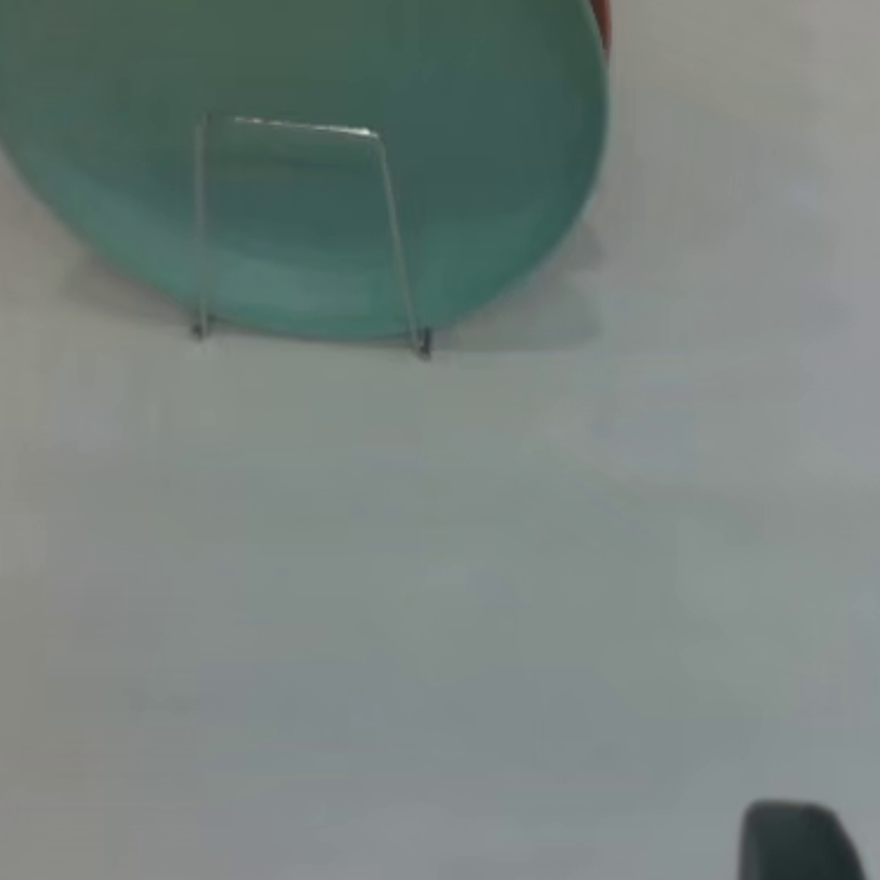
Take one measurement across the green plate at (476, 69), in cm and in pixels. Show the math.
True size ≈ 21.0 cm
Edge pixels: (10, 156), (598, 156)
Size in the image = 598 − 10 = 588 px
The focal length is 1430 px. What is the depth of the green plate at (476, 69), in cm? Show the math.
Distance = focal length × true size ÷ size in the image = 1430 × 21.0 ÷ 588 = 51.1 cm
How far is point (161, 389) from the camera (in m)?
0.52
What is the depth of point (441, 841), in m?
0.44
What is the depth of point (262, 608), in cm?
47.8
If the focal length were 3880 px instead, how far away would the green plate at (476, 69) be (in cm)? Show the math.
Distance = focal length × true size ÷ size in the image = 3880 × 21.0 ÷ 588 = 138.6 cm
